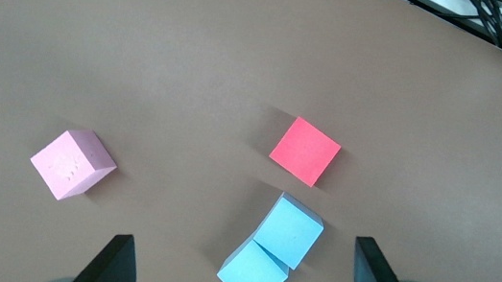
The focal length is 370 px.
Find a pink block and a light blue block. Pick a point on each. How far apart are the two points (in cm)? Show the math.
Pink block: pixel (76, 160), depth ≈ 45.2 cm
Light blue block: pixel (289, 230), depth ≈ 43.1 cm
Gap across the image ≈ 27.0 cm
Depth gap = 45.2 - 43.1 = 2.1 cm
Total distance = sqrt(gap across the image^2 + depth gap^2) = sqrt(27.0^2 + 2.1^2) = 27.1 cm
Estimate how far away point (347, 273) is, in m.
0.48
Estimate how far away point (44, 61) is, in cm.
52.2
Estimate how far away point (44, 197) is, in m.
0.51
